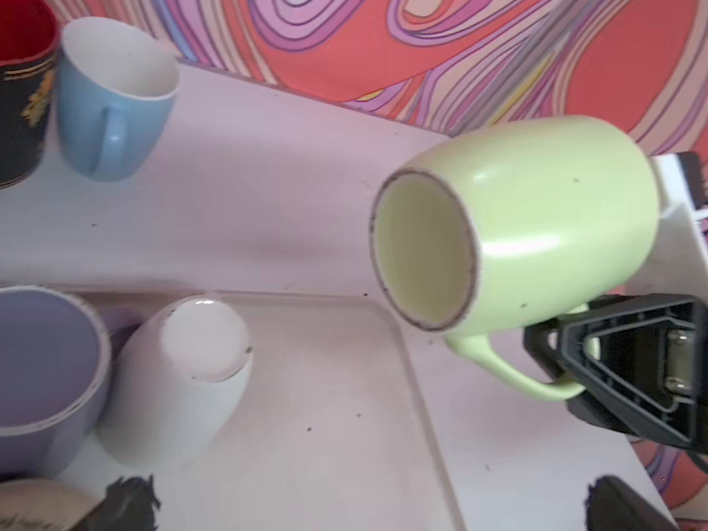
- Distance (pixel (186, 234), pixel (688, 370)) (inches): 15
- pixel (186, 234) or pixel (21, 309) farther away: pixel (186, 234)
- dist pixel (483, 221) to pixel (551, 128) (inches): 2
- sensor-to-pixel (111, 285) distance (inches): 14
